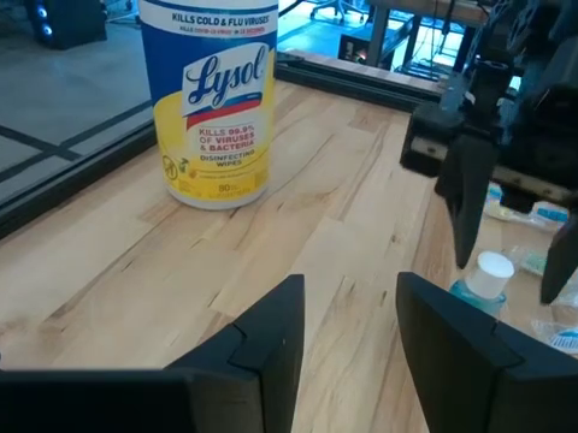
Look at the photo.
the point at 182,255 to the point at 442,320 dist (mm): 291
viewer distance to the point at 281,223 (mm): 380
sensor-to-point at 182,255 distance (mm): 339
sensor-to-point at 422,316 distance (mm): 84
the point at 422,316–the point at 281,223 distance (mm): 299
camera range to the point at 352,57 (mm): 2315
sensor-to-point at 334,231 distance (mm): 375
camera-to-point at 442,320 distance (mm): 74
